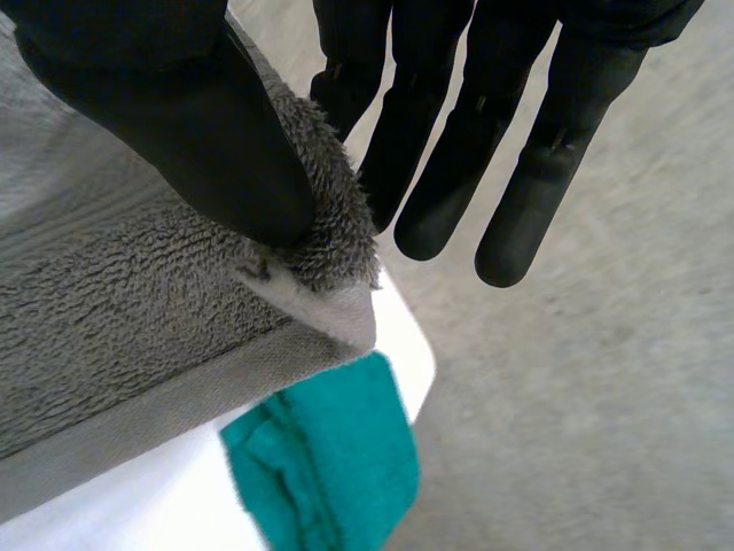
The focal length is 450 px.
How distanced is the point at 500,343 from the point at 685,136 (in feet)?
1.215

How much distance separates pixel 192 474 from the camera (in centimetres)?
33.4

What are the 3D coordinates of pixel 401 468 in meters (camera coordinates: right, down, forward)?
(0.040, 0.204, 0.467)

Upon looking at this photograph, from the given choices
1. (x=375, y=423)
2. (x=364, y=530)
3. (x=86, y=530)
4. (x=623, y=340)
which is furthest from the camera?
(x=623, y=340)

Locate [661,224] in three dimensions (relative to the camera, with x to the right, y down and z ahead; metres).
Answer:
(0.385, -0.061, 0.579)

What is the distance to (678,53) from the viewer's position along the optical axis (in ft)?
1.698

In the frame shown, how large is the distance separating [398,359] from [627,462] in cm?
40.0

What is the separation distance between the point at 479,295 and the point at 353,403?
0.341 meters

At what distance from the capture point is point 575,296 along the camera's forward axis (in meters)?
0.648

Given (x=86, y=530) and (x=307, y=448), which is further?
(x=307, y=448)

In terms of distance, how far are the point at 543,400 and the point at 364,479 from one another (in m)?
0.441

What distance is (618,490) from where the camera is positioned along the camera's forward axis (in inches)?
28.23

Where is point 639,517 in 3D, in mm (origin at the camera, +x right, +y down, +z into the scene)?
(444, 394, 718)

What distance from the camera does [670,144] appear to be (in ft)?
1.797

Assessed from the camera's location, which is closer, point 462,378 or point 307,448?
point 307,448

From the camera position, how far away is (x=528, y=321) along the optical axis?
687mm

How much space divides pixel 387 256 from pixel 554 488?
1.594ft

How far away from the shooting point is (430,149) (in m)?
0.664

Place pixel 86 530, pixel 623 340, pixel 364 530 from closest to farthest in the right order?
pixel 86 530 → pixel 364 530 → pixel 623 340

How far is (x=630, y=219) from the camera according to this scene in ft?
1.937

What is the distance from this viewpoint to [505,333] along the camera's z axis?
707 mm

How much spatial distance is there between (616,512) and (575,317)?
350mm
